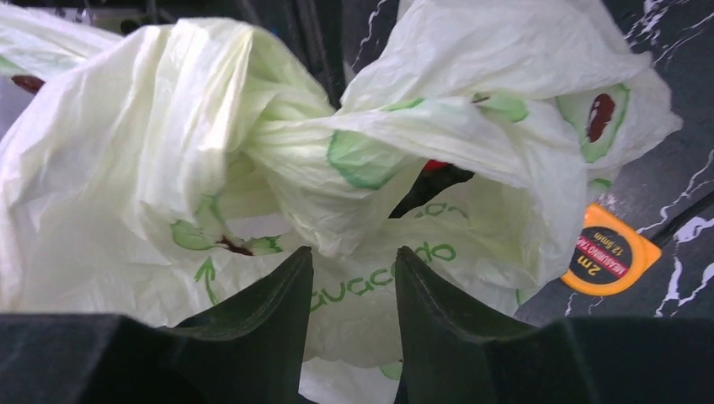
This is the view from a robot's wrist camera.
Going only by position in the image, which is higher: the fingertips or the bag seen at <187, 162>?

The bag seen at <187, 162>.

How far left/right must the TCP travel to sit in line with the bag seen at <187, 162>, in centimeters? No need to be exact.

4 centimeters left.

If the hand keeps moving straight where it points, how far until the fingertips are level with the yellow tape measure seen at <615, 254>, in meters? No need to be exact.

0.05 meters.

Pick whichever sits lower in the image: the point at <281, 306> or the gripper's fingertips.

The point at <281, 306>.

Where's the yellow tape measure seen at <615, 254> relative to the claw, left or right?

Right.

